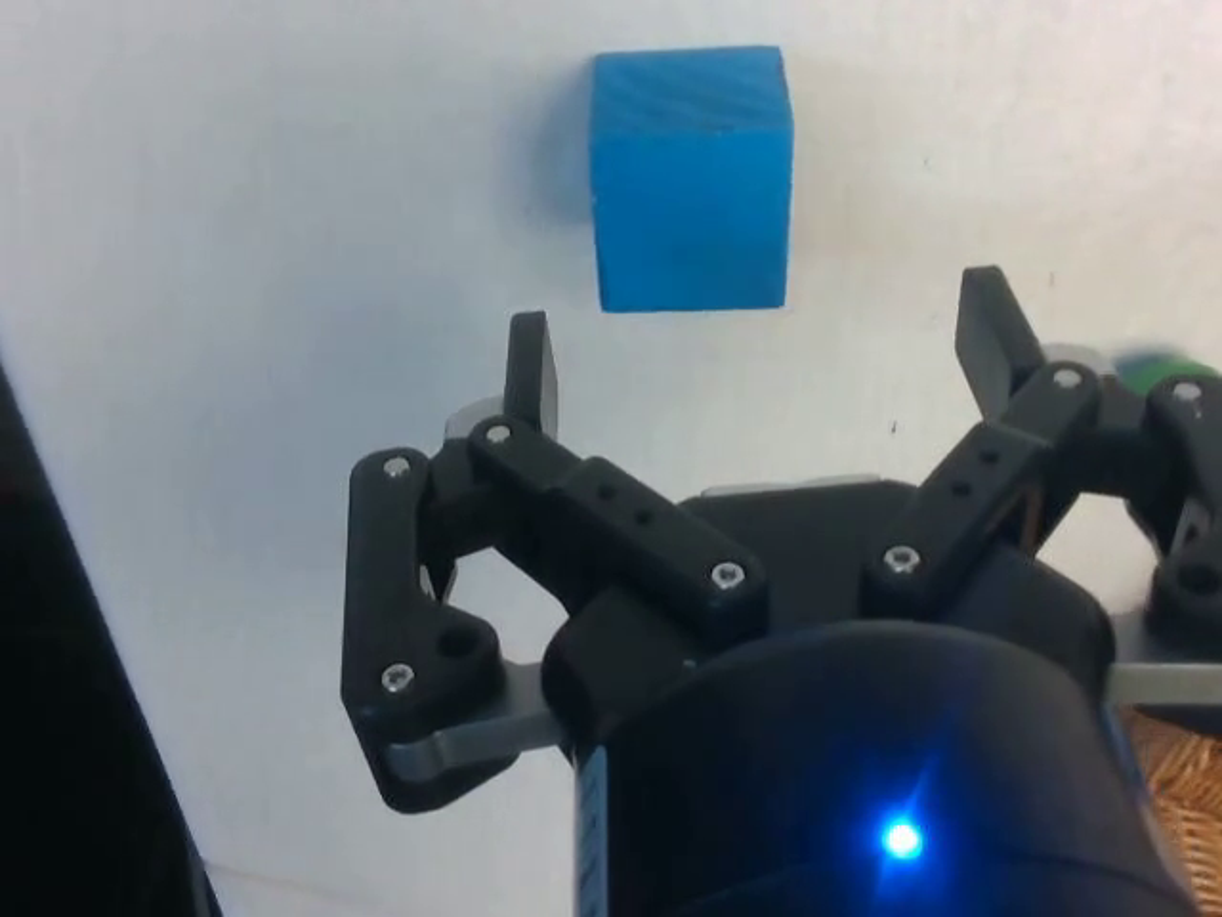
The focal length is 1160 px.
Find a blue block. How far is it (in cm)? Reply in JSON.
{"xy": [690, 125], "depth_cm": 27.5}
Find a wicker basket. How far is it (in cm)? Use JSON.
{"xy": [1180, 763], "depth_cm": 48.8}
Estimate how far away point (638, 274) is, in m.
0.295
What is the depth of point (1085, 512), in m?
0.416
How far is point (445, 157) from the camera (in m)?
0.331
